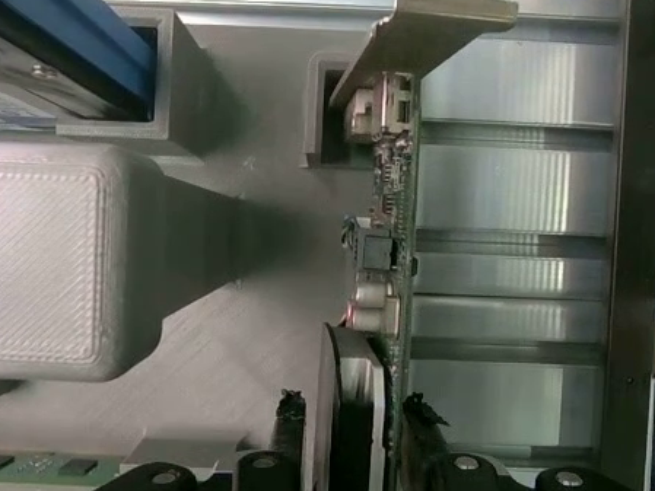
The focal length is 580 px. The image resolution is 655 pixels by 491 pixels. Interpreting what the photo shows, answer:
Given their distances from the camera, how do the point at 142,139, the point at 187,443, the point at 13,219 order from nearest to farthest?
the point at 13,219
the point at 142,139
the point at 187,443

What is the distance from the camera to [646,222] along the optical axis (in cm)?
19.3

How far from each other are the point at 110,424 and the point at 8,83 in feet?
0.425

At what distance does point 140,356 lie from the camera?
7.4 centimetres

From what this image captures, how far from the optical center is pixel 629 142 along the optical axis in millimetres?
192

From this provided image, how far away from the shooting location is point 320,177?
0.206 m

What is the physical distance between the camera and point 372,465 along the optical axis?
13.1 centimetres

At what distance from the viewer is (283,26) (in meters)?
0.210

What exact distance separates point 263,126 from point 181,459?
0.118 m

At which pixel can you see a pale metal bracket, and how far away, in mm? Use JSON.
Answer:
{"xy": [425, 9], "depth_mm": 85}

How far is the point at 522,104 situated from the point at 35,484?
0.695 ft

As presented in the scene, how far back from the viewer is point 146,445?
202 millimetres

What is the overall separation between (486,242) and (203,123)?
0.111 metres

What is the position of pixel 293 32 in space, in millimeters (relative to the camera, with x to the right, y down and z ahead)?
(-12, -76, 205)

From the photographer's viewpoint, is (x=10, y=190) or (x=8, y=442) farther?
(x=8, y=442)

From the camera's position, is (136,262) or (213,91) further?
(213,91)

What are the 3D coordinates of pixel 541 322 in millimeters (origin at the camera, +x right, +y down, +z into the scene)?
(79, 29, 212)

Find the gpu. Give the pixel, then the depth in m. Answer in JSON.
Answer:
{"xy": [391, 198], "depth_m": 0.142}

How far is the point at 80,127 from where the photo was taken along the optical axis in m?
0.166
